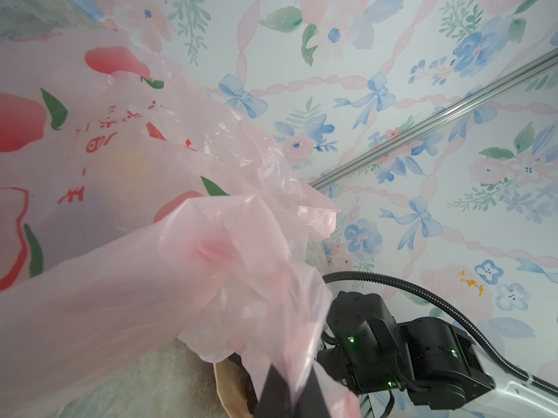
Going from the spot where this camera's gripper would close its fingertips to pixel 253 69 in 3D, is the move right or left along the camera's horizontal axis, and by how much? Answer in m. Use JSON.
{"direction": "left", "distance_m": 0.065}

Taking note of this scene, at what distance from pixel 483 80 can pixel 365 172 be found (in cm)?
44.6

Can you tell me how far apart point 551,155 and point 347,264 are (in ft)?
2.192

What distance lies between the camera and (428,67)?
0.649 metres

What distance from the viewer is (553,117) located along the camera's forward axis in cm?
63.3

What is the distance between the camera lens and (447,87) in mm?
716

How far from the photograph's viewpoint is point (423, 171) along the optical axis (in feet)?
2.650

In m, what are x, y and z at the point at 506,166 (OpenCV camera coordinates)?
(0.696, -0.122, 0.668)

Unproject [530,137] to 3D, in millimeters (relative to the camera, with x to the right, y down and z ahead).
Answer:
(754, -201, 652)

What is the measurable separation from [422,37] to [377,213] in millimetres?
511

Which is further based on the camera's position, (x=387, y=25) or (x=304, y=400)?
(x=387, y=25)

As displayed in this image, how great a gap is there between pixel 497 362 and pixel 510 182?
25.06 inches

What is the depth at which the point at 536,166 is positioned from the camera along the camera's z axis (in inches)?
24.70

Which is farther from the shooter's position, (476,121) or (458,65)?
(476,121)

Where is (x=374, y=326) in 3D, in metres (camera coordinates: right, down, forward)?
(0.108, 0.124, 0.254)

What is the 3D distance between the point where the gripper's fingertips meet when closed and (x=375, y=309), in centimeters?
20.5

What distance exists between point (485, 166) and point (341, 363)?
2.524 feet

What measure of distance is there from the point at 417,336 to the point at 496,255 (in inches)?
22.64

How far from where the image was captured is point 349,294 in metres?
0.297

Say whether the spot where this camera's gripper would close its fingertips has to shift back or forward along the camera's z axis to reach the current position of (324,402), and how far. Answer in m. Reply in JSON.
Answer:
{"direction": "back", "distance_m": 0.033}

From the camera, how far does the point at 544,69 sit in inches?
26.21

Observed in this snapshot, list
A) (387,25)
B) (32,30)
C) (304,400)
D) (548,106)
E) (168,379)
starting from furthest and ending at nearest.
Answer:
1. (548,106)
2. (387,25)
3. (32,30)
4. (168,379)
5. (304,400)

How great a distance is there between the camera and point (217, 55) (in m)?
0.534

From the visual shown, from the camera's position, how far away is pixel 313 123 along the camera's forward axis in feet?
2.460

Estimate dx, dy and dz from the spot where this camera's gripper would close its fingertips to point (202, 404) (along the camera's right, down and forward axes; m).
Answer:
(-0.107, 0.194, 0.226)

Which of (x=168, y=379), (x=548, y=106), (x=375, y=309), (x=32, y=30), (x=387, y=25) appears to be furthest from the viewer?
(x=548, y=106)

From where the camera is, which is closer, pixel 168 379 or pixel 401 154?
pixel 168 379
